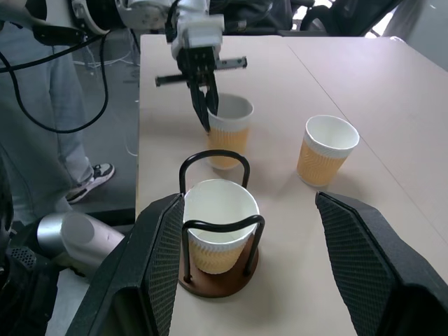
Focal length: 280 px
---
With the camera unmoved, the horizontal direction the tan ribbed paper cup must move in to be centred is left.
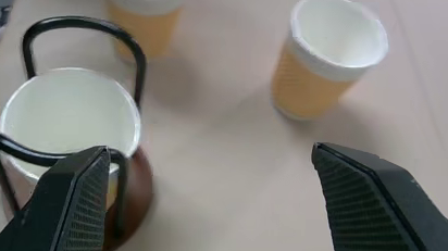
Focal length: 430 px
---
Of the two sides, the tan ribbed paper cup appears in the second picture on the right.
